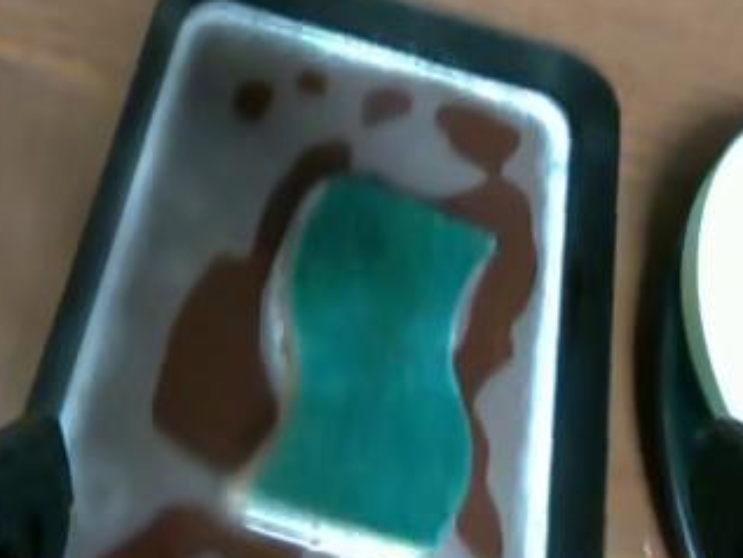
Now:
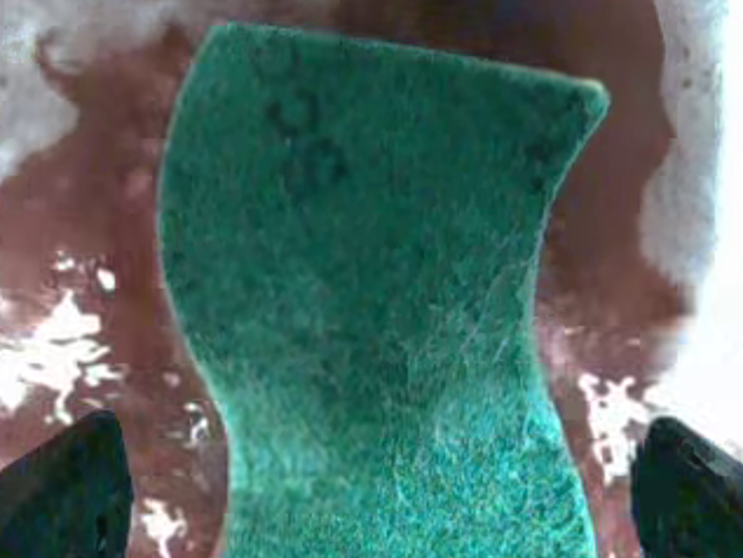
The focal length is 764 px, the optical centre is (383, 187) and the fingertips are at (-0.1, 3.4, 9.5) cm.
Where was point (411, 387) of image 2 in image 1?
[399, 352]
